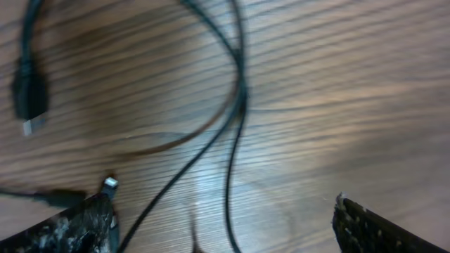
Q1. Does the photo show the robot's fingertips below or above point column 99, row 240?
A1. above

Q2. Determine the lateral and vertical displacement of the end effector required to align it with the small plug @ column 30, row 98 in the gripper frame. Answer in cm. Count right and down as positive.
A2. [-11.6, -2.8]

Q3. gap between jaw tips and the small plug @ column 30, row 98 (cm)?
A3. 13.3

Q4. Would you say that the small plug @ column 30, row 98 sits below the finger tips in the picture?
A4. no

